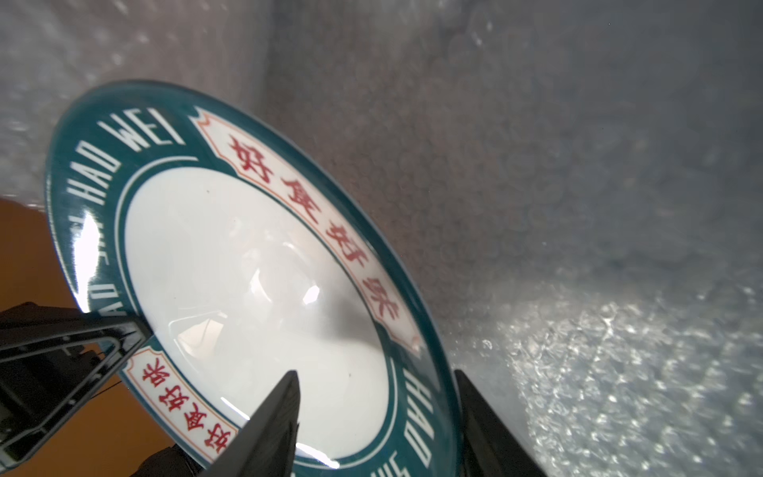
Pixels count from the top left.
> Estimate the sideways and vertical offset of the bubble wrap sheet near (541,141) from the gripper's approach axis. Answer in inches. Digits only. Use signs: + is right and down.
[2.5, -2.8]
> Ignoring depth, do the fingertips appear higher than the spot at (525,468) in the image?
yes
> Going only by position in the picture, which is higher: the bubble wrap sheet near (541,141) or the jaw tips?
the bubble wrap sheet near (541,141)
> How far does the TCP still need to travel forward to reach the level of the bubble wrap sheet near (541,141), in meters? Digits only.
0.044
